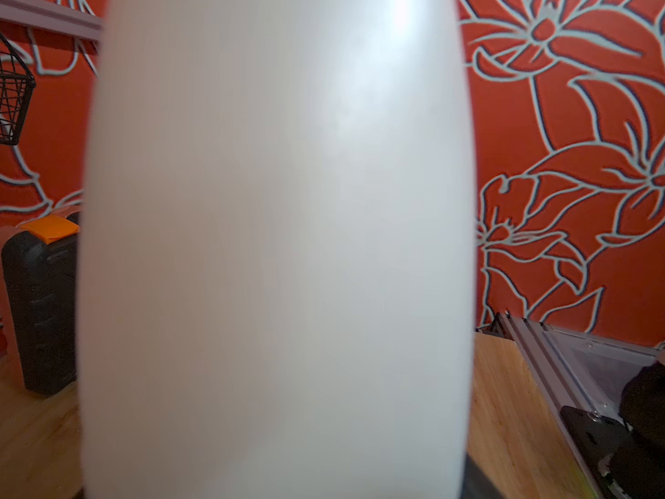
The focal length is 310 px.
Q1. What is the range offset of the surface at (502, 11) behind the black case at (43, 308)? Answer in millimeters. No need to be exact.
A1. By about 223 mm.

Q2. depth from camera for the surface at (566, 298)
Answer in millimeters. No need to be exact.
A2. Somewhere near 634 mm.

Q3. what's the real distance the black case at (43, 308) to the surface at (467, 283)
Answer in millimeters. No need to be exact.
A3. About 371 mm.

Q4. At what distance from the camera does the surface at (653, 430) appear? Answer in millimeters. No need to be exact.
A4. 335 mm or so.

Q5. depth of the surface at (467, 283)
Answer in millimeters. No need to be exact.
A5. 66 mm from the camera.

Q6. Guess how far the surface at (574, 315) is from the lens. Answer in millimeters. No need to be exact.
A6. Approximately 644 mm.

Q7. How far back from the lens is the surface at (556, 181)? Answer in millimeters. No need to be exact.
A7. Roughly 564 mm from the viewpoint.

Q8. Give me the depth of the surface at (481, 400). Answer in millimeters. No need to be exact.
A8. It's about 445 mm away.

